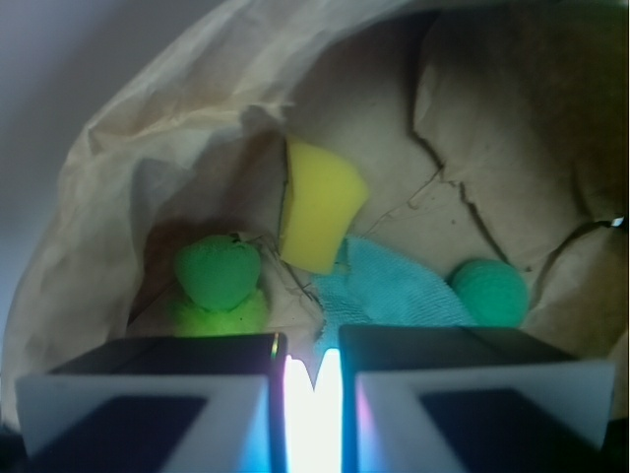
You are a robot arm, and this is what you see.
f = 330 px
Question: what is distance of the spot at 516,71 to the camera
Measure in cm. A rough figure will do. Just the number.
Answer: 15

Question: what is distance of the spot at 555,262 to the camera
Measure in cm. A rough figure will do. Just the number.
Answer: 18

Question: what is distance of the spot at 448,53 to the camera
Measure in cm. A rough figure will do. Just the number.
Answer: 14

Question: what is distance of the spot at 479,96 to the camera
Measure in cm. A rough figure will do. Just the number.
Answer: 15

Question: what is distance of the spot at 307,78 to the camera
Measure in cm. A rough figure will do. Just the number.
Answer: 14

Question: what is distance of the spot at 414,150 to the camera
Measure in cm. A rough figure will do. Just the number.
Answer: 16

